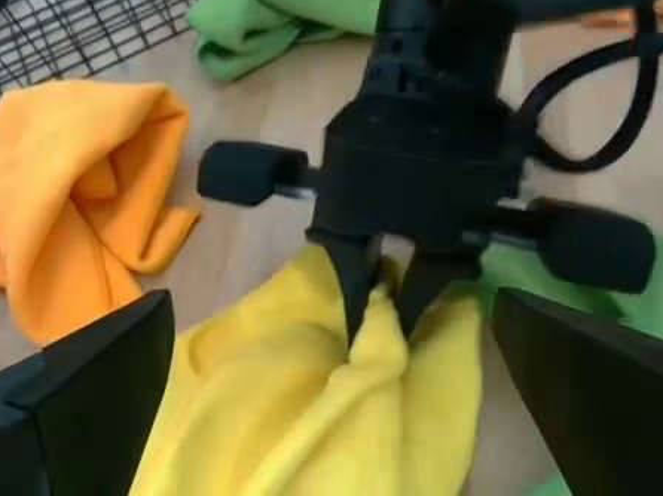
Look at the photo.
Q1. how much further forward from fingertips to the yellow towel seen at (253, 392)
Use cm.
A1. Approximately 8.6 centimetres.

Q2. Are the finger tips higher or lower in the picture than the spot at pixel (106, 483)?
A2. Higher.

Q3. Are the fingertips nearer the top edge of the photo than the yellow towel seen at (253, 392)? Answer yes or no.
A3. Yes.

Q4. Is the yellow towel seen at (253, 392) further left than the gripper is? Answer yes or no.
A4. Yes.

